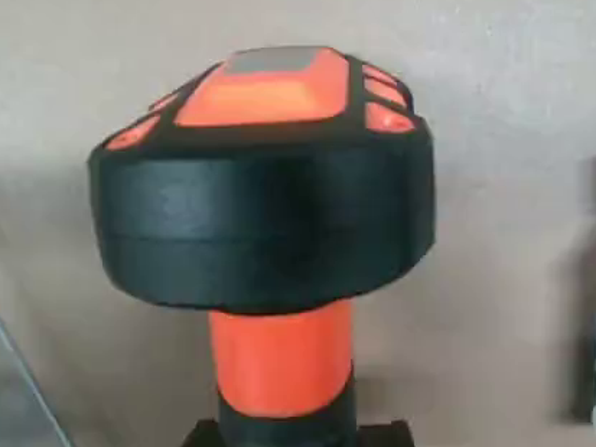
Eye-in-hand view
From the viewpoint of this photo, the spot at pixel (388, 362) is 8.1 in away.
When the spot at pixel (321, 214) and the spot at pixel (582, 169) are compared by distance to the camera, the closer is the spot at pixel (321, 214).
Measured from the camera, the spot at pixel (336, 417) is 4.1 in away.
The distance from the camera to the spot at pixel (192, 188) is 3.1 in.
The spot at pixel (351, 7) sits 7.3 in from the camera.
The depth of the spot at pixel (243, 232) is 3.0 in.
